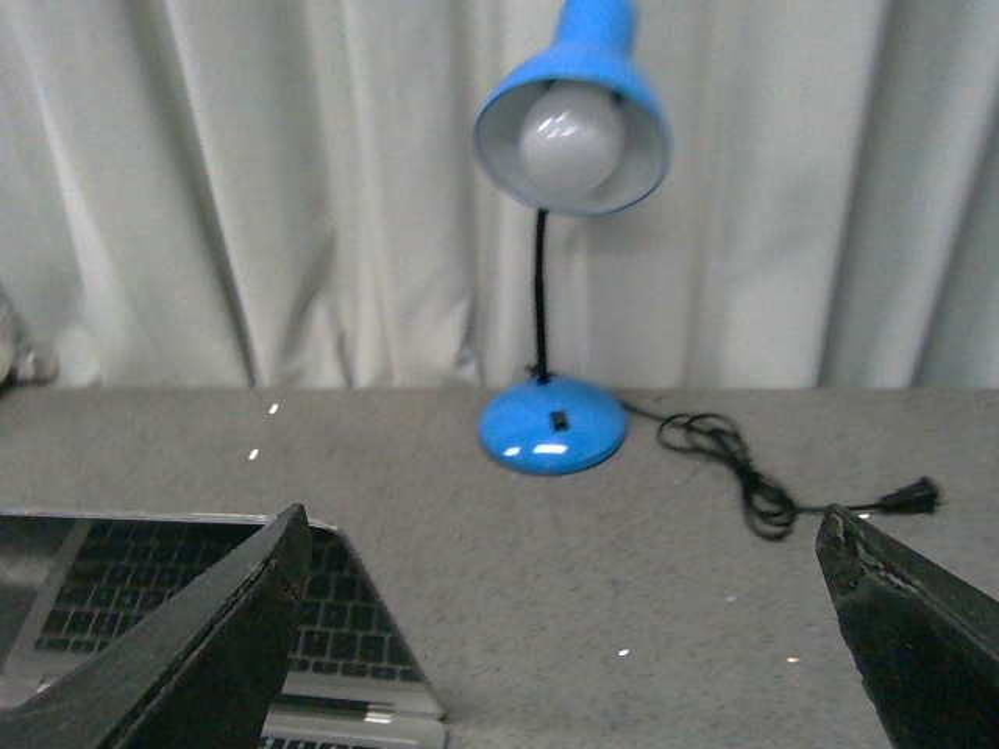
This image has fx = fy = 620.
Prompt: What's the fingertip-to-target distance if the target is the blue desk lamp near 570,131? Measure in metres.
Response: 0.346 metres

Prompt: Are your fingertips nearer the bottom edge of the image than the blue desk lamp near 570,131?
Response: Yes

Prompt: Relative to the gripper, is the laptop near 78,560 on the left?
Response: Yes

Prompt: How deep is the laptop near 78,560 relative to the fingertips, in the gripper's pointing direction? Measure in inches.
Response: 4.9 inches

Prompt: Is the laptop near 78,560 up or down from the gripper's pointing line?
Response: Down

